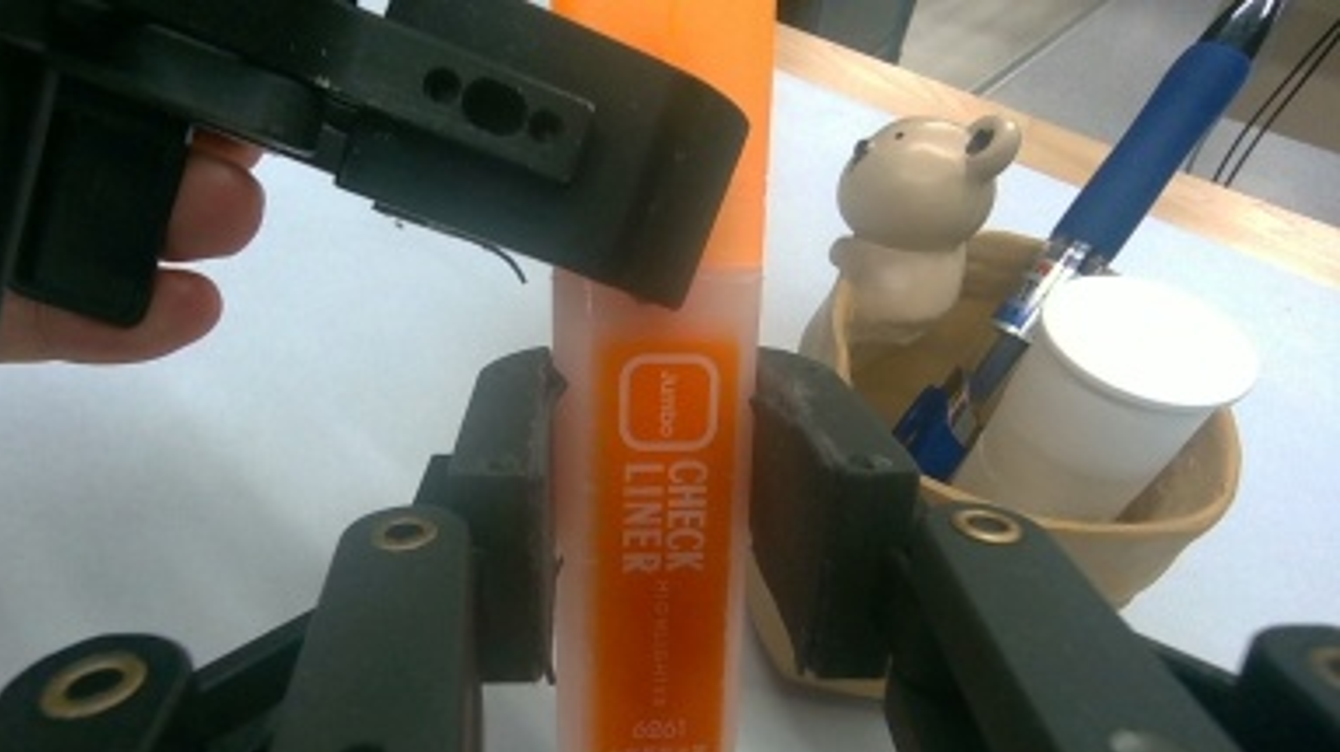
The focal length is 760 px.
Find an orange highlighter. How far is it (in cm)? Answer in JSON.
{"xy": [652, 362], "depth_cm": 8.6}
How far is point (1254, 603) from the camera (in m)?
0.19
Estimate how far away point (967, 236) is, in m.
0.13
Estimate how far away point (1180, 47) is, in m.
2.25
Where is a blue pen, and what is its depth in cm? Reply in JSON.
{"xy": [1201, 78], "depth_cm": 13.1}
